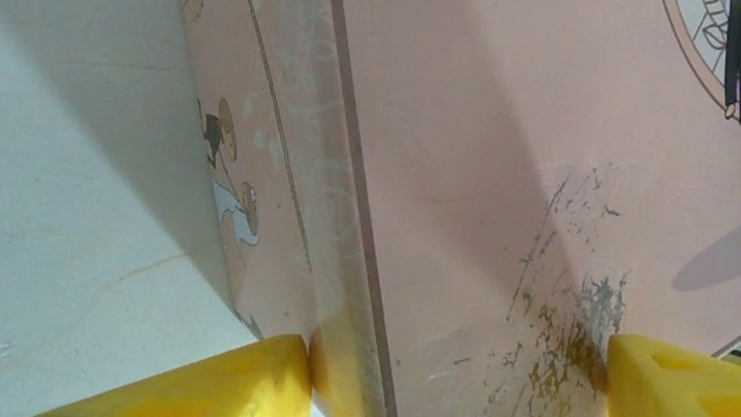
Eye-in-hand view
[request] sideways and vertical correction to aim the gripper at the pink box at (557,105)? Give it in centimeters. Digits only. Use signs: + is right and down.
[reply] (+1.5, -4.4)
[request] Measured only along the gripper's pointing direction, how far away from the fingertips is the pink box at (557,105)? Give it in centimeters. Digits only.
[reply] 0.8
